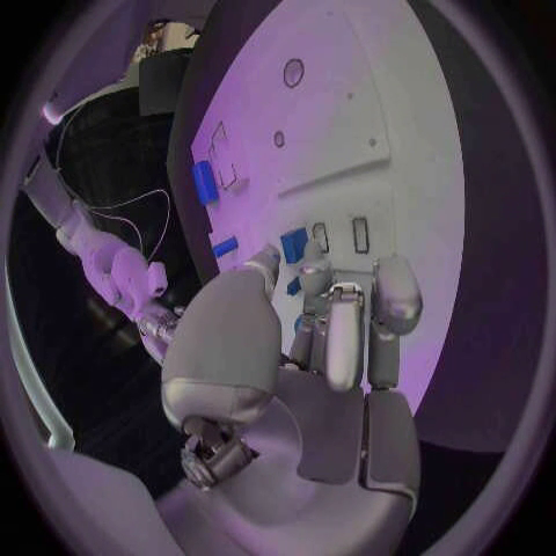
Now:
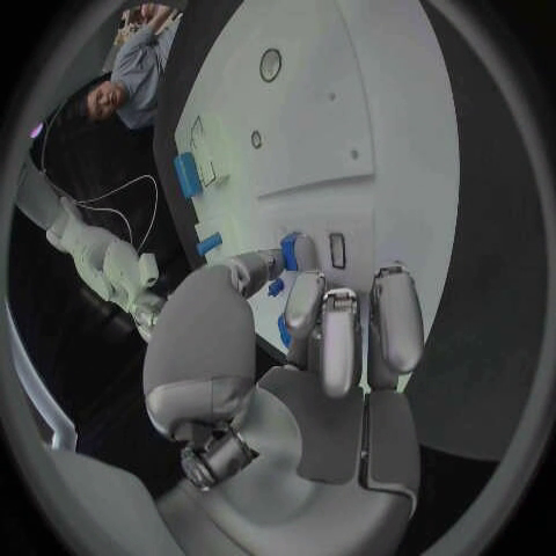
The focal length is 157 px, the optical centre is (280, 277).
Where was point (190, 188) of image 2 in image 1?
[206, 194]
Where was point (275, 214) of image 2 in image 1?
[295, 210]
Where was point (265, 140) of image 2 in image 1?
[287, 139]
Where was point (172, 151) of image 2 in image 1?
[188, 160]
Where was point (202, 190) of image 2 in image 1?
[218, 196]
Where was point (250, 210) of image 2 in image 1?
[270, 209]
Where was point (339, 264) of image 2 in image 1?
[362, 249]
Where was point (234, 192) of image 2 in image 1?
[253, 194]
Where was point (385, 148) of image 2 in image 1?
[397, 137]
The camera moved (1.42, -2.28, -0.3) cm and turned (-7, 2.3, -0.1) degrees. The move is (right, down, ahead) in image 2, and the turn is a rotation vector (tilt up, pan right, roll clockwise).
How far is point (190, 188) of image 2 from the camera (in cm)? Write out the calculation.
Same point in image 1: (206, 194)
Lens distortion: too large to triangulate
Depth by eye ≈ 20.4 cm
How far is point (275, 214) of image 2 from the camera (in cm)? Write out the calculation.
Same point in image 1: (295, 210)
Lens distortion: too large to triangulate
Depth by eye ≈ 14.4 cm
